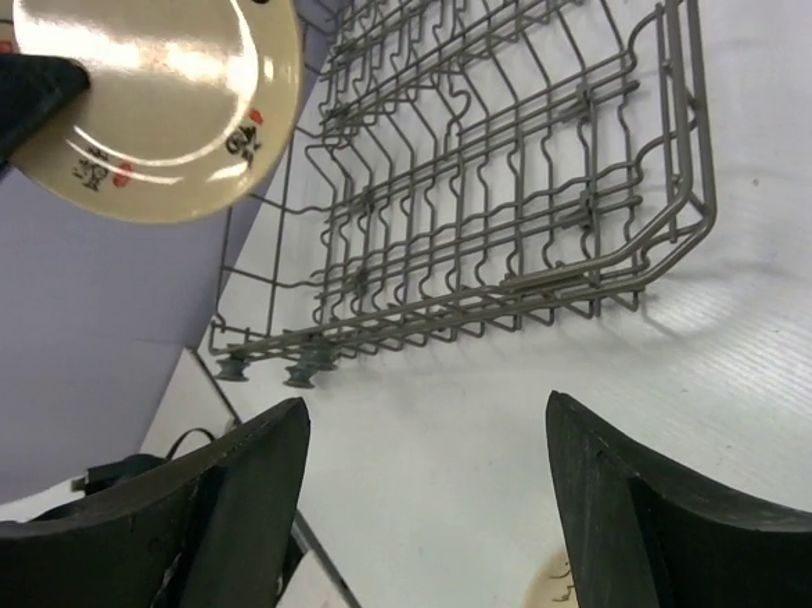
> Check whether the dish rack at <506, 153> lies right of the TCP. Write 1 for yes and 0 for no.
1
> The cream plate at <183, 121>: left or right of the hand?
left
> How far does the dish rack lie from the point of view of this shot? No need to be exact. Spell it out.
forty-two centimetres
